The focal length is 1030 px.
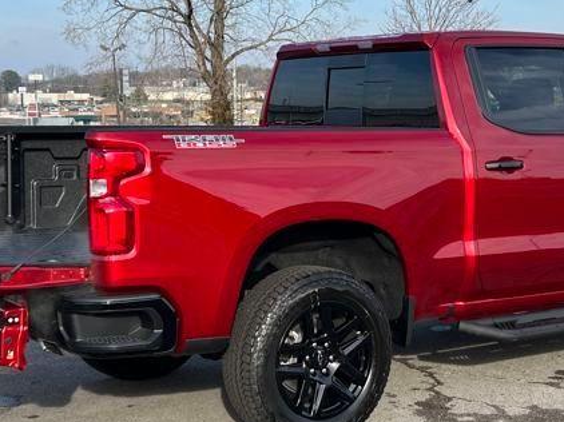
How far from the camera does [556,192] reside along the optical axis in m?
5.48

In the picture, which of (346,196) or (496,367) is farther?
(496,367)

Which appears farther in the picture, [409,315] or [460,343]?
[460,343]

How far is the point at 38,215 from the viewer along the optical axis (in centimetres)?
580

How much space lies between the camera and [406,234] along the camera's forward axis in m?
5.05

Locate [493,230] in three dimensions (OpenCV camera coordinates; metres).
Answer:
(1.11, 0.10, 5.31)

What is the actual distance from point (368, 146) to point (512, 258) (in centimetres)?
110

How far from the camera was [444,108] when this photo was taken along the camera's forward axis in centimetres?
534

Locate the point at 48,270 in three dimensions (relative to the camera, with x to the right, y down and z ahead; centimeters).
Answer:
(-100, 25, 446)

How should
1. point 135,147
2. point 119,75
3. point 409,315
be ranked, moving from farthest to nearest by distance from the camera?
1. point 119,75
2. point 409,315
3. point 135,147

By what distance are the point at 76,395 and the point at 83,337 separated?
1.66 metres

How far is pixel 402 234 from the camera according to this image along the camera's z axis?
16.5 ft

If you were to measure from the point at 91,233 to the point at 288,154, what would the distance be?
945 mm

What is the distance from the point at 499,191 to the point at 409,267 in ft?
2.13

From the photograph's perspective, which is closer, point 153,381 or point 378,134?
point 378,134

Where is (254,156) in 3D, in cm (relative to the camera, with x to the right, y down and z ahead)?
(-12, -24, 455)

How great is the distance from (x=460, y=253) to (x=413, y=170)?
1.75ft

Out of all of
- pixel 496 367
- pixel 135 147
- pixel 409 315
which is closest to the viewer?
pixel 135 147

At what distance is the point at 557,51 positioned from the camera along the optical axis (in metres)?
5.83

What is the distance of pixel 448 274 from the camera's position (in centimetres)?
523

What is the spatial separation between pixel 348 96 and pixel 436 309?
4.77 feet

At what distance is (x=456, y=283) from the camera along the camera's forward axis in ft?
17.3

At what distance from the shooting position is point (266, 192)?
4606 millimetres
